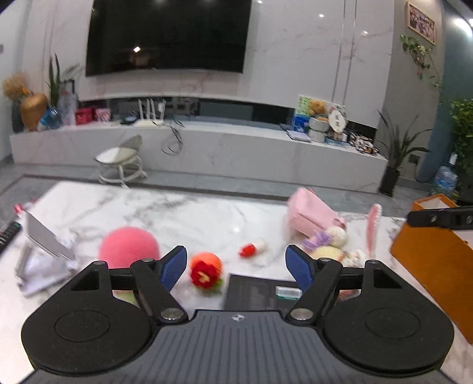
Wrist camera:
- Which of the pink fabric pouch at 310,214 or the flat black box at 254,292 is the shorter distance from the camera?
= flat black box
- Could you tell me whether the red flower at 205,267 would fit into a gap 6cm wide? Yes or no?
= Yes.
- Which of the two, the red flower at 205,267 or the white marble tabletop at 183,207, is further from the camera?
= white marble tabletop
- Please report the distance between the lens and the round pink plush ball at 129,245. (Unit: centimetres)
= 22.3
